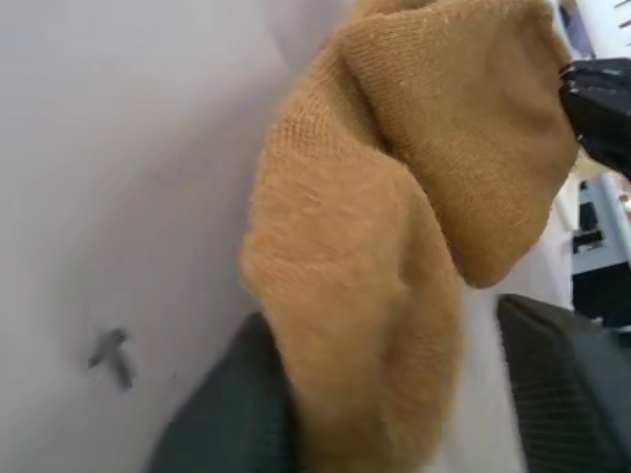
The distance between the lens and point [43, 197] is 7.8 cm.
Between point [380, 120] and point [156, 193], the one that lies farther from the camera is point [380, 120].
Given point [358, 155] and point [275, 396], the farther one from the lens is point [358, 155].
